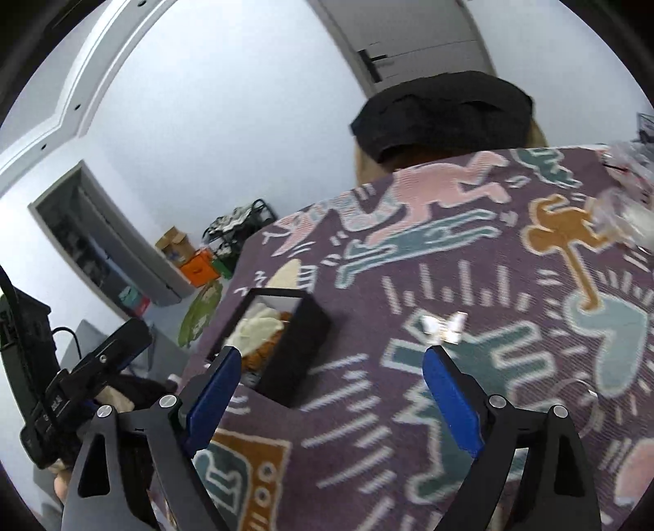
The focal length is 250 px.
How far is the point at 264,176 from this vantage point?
168.7 cm

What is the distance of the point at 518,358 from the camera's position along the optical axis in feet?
0.525

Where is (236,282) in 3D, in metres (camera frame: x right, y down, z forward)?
(-0.185, 0.002, 0.470)

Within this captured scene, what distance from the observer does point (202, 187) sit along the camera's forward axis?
1.772 metres

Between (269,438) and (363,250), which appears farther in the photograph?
(363,250)

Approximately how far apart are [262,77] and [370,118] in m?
1.190

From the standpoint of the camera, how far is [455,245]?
10.85 inches

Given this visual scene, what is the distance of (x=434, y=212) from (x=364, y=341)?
0.717ft

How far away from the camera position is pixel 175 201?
188.5cm

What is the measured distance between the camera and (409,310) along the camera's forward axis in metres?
0.250

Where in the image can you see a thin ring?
(583, 386)

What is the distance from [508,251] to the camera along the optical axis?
0.230 metres

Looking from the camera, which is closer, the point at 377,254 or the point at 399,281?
the point at 399,281

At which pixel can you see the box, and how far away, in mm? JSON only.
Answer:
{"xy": [286, 343], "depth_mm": 233}

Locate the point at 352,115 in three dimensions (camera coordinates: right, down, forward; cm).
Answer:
(13.5, -102.5, 131.0)

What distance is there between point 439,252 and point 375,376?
0.164m

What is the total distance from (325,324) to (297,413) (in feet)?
0.339

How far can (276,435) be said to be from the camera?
218 millimetres

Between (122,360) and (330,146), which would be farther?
(330,146)
